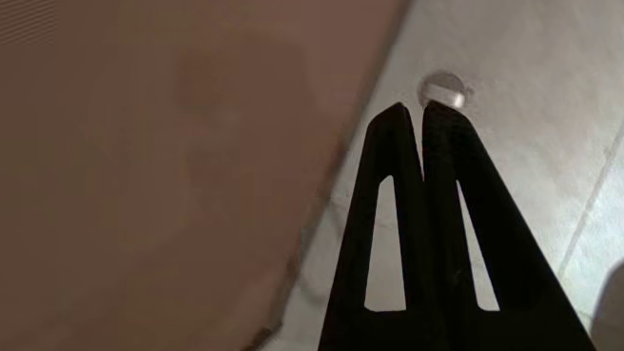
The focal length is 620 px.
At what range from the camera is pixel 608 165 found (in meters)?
0.72

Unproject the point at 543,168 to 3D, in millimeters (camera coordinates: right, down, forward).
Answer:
(283, -8, 733)

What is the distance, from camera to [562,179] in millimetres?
728

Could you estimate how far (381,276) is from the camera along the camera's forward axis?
31.58 inches

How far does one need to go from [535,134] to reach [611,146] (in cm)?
9.0

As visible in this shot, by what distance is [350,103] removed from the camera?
70.0 cm

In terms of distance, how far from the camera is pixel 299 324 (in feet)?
2.64

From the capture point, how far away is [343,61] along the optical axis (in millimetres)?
610

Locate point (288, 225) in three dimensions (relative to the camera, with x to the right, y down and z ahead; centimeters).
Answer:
(-2.4, 5.5, 68.8)

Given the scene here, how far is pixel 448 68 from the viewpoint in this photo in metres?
0.76

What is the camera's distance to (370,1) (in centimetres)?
60.2

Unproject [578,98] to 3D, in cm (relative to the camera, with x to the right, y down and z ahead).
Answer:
(32.5, -9.3, 72.4)

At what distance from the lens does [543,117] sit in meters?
0.73
